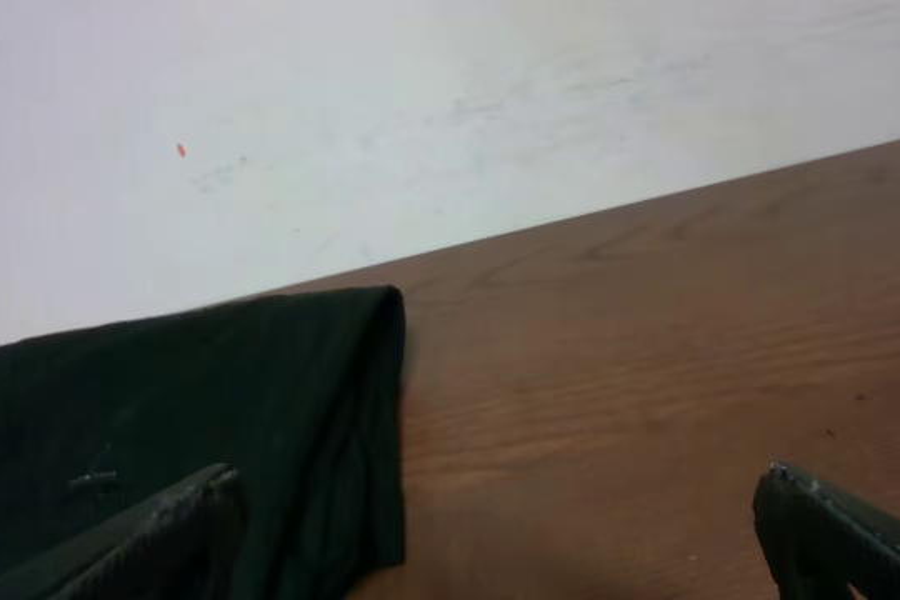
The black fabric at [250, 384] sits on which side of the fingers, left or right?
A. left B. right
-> A
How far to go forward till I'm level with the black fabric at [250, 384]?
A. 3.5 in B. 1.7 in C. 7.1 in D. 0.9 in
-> C
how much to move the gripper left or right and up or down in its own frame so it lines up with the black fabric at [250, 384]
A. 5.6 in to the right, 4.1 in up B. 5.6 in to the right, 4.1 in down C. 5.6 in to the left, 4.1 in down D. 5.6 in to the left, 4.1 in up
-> C
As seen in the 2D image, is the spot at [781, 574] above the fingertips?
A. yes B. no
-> B
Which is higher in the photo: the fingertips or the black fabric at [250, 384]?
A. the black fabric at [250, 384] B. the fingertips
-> A
